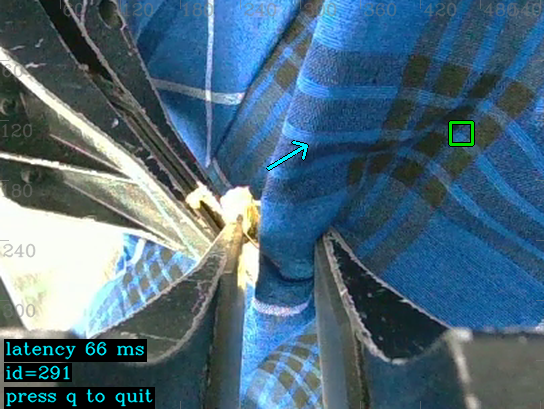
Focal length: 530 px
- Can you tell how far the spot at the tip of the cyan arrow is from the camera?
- 114 millimetres
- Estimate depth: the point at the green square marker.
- 120 millimetres
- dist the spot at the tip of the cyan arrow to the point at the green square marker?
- 37 millimetres
